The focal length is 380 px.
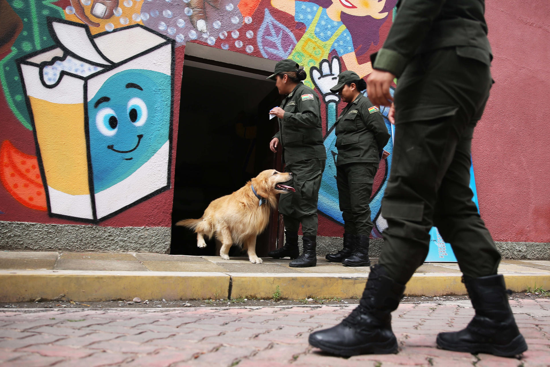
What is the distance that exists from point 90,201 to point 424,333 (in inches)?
138

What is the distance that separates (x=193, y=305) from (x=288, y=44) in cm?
363

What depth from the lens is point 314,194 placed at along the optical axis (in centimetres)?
397

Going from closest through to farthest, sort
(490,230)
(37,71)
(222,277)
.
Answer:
(222,277)
(37,71)
(490,230)

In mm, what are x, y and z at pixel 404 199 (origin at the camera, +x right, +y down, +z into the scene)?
(540, 66, 1590)

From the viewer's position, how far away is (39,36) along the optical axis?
3.96 metres

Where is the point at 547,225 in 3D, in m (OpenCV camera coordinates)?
(4.52, 0.69, 6.36)

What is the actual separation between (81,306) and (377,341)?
198 centimetres

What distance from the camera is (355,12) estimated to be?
5.41 metres

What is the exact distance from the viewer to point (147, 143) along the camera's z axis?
14.2ft

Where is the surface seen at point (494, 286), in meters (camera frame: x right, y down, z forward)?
(0.93, 0.44, 1.61)

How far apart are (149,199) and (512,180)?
555 cm

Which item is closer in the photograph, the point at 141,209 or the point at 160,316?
the point at 160,316

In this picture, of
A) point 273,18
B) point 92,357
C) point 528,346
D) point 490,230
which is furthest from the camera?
point 490,230

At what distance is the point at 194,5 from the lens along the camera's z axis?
4.60m

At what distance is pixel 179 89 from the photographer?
455cm

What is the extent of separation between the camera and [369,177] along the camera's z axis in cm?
412

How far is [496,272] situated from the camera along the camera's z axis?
5.50 ft

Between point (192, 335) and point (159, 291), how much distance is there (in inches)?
45.7

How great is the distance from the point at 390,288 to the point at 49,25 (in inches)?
169

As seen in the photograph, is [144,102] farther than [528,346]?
Yes

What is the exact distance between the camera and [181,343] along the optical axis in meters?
1.64

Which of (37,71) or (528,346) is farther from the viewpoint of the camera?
(37,71)
